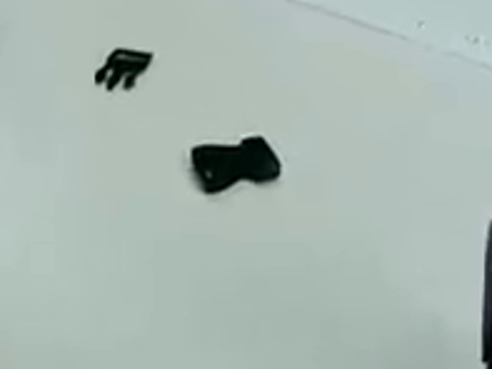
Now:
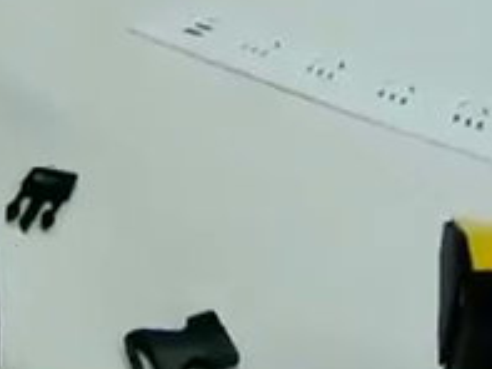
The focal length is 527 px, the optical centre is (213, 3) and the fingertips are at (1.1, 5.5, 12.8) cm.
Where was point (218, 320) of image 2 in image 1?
[266, 142]
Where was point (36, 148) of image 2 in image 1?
[110, 43]
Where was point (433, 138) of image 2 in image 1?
[456, 55]
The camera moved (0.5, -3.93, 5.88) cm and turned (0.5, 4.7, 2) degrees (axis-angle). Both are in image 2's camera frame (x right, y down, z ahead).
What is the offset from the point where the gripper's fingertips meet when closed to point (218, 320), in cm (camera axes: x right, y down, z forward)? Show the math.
Same point in image 1: (266, 142)
Lens distortion: too large to triangulate
Estimated depth ≈ 13.6 cm
Right of the camera ≈ 0.2 cm
Down from the camera ≈ 9.4 cm
From the fingertips = (right, down, depth) - fingertips = (0.2, 9.4, 13.6) - (1.1, 5.5, 12.8) = (-0.9, 3.9, 0.8) cm
Between the fingers? no
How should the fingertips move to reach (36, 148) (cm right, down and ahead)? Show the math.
Same point in image 1: (110, 43)
Lens distortion: too large to triangulate
Estimated depth ≈ 22.1 cm
Right of the camera ≈ -8.0 cm
Down from the camera ≈ 6.5 cm
From the fingertips = (right, down, depth) - fingertips = (-8.0, 6.5, 22.1) - (1.1, 5.5, 12.8) = (-9.1, 1.0, 9.3) cm
Between the fingers? no
